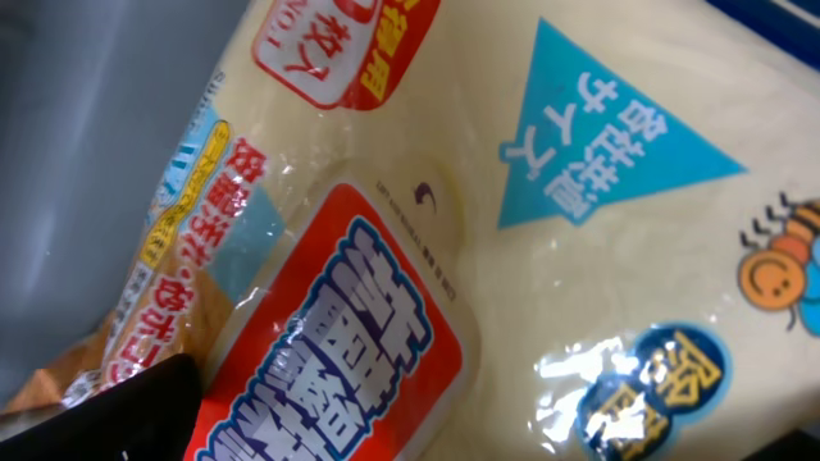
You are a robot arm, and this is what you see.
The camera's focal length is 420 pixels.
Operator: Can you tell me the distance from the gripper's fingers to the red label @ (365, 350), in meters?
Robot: Looks like 0.014 meters.
